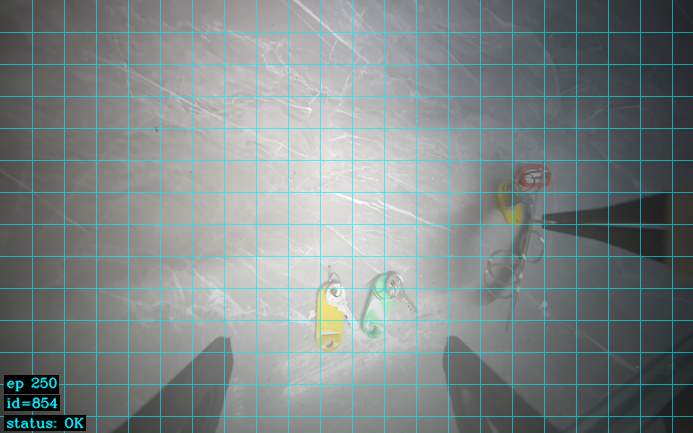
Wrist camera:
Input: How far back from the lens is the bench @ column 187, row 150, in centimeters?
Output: 17.2 cm.
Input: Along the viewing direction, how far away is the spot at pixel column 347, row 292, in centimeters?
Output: 19.9 cm.
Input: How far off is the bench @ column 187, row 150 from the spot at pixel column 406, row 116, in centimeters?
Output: 18.1 cm.
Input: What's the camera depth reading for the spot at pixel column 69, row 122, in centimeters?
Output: 15.4 cm.
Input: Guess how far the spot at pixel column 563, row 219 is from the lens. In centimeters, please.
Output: 16.9 cm.
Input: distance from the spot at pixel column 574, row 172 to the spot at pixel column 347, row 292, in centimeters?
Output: 30.1 cm.
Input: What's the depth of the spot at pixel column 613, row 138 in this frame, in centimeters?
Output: 30.6 cm.
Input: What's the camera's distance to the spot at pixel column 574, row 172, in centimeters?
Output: 28.3 cm.
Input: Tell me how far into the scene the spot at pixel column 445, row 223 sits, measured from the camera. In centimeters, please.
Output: 22.9 cm.
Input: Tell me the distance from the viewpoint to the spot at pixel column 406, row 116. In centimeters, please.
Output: 22.4 cm.
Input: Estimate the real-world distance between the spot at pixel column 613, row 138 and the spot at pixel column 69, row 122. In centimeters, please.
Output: 54.1 cm.
